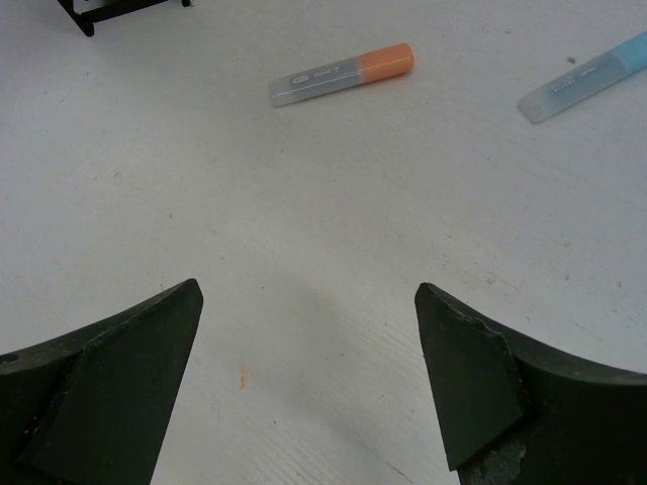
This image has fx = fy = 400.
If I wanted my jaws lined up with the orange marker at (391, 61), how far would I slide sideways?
Right 5.8 cm

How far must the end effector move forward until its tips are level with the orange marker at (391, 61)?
23.0 cm

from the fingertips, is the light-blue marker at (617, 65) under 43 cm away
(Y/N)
Y

